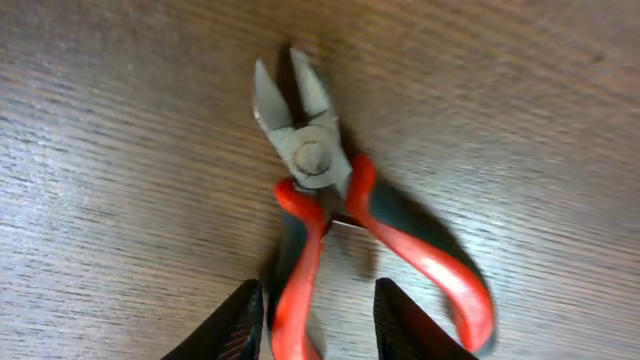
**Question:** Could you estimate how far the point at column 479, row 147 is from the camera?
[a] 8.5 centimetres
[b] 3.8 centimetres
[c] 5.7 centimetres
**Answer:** [a] 8.5 centimetres

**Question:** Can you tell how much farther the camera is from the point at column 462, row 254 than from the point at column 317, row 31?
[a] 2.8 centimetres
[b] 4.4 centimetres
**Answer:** [a] 2.8 centimetres

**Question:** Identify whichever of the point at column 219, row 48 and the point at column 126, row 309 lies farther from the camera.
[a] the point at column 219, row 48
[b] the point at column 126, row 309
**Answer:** [b] the point at column 126, row 309

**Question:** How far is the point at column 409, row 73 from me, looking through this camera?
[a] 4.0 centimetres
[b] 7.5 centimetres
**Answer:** [b] 7.5 centimetres

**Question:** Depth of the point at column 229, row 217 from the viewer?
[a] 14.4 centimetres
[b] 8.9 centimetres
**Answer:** [b] 8.9 centimetres

